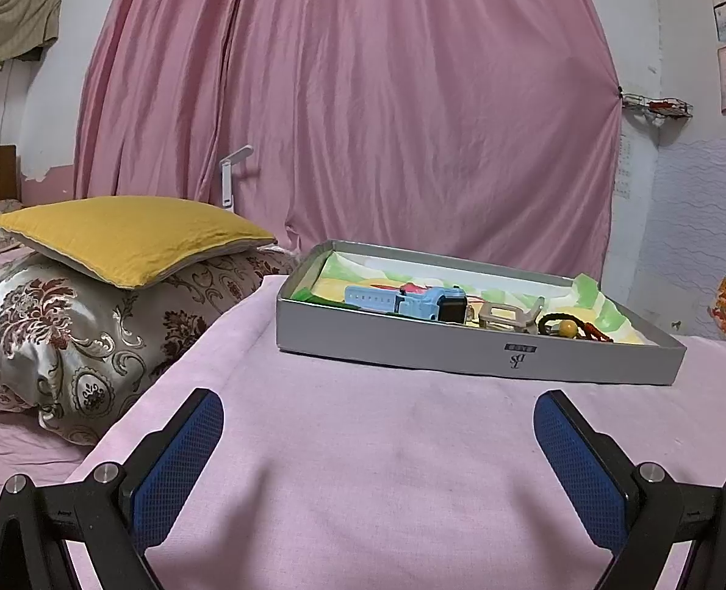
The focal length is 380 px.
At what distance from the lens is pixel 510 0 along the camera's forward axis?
1.044 m

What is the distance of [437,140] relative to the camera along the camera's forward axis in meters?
1.267

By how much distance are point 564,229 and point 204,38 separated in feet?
5.457

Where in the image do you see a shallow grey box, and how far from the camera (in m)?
[445, 344], 0.238 m

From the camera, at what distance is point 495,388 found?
0.771 feet

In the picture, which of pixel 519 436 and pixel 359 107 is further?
pixel 359 107

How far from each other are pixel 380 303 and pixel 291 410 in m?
0.165

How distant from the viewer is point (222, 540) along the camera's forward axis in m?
0.106

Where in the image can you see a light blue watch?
(404, 301)

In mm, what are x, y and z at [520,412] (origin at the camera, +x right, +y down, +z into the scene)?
(96, 73, 209)

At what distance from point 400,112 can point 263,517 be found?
137.2 centimetres

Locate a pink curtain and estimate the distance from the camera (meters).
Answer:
(355,75), 1.245 meters

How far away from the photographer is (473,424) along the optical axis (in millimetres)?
195

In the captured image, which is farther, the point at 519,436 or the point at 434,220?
the point at 434,220

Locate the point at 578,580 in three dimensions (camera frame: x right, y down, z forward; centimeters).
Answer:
(8.0, 11.0, 9.4)

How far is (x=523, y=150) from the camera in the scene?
48.59 inches

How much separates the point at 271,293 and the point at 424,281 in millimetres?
201

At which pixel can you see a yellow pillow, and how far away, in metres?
(130,232), 0.487 metres

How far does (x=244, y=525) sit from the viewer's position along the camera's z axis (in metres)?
0.115

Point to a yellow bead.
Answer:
(565,328)

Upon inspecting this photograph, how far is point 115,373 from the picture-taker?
0.411 metres

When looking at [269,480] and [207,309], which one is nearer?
[269,480]

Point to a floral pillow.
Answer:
[55, 338]
